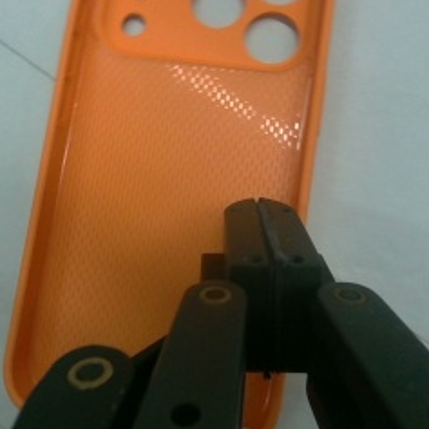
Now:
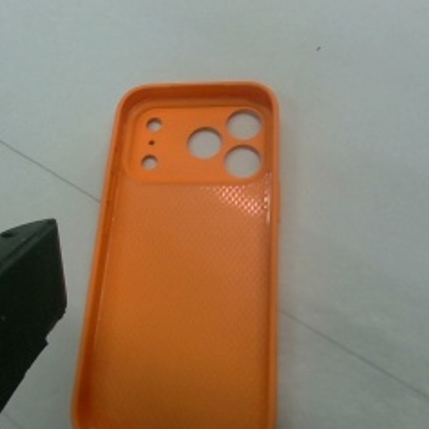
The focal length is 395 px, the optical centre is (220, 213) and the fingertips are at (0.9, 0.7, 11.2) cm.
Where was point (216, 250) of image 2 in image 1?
[223, 166]
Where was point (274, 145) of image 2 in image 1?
[323, 22]
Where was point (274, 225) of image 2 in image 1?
[309, 140]
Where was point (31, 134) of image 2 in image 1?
out of view
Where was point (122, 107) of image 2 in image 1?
out of view
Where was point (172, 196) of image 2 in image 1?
[165, 80]
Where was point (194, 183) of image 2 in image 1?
[198, 64]
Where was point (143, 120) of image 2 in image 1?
out of view
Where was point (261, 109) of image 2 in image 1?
out of view
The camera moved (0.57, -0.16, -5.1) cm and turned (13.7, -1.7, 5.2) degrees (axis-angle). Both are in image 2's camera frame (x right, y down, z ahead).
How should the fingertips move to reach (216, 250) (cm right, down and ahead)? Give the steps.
Same point in image 1: (223, 166)
Lens distortion: small
Corrected for the turn = (223, 166) rotated by (-13.7, 1.7, -5.2) degrees = (235, 260)
Shift in x = 235 - 216 = 19 px
Pixels from centre = 235 - 220 = 15 px
Depth = (focal length * move right - pixels from centre * move ahead) / shift = (395 * 0.57 - 15 * (-5.1)) / 19 = (225.15 - (-76.5)) / 19 = 301.65 / 19 = 15.9 cm
Right of the camera = (x - centre x) * depth / focal length = (216 - 220) * 15.9 / 395 = -0.2 cm
Down from the camera = (y - centre y) * depth / focal length = (250 - 213) * 15.9 / 395 = 1.5 cm
From the fingertips = (right, down, depth) - fingertips = (-0.2, 1.5, 15.9) - (0.9, 0.7, 11.2) = (-1.1, 0.8, 4.7) cm
Would the fingertips close on that exact spot? no
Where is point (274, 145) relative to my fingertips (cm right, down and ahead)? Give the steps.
Same point in image 1: (323, 22)
Lens distortion: small
Corrected for the turn = (323, 22) rotated by (-13.7, 1.7, -5.2) degrees = (314, 119)
Shift in x = 314 - 274 = 40 px
Pixels from centre = 314 - 220 = 94 px
Depth = (focal length * move right - pixels from centre * move ahead) / shift = (395 * 0.57 - 94 * (-5.1)) / 40 = (225.15 - (-479.4)) / 40 = 704.55 / 40 = 17.6 cm
Right of the camera = (x - centre x) * depth / focal length = (274 - 220) * 17.6 / 395 = 2.4 cm
Down from the camera = (y - centre y) * depth / focal length = (145 - 213) * 17.6 / 395 = -3.0 cm
From the fingertips = (right, down, depth) - fingertips = (2.4, -3.0, 17.6) - (0.9, 0.7, 11.2) = (1.5, -3.7, 6.4) cm
Would the fingertips close on that exact spot? no
